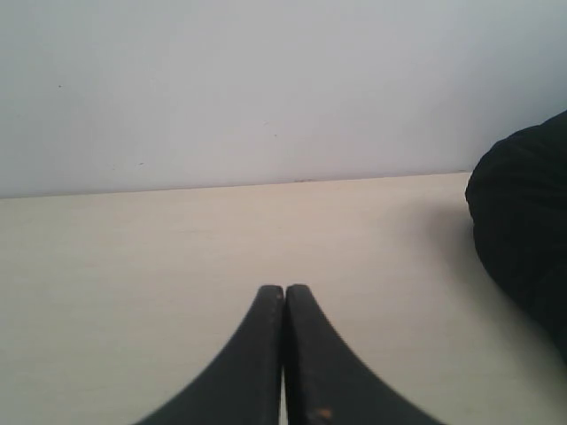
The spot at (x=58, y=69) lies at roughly 0.604 m from the camera.
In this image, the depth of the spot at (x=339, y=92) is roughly 0.655 m.
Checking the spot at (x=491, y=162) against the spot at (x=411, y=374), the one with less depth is the spot at (x=411, y=374).
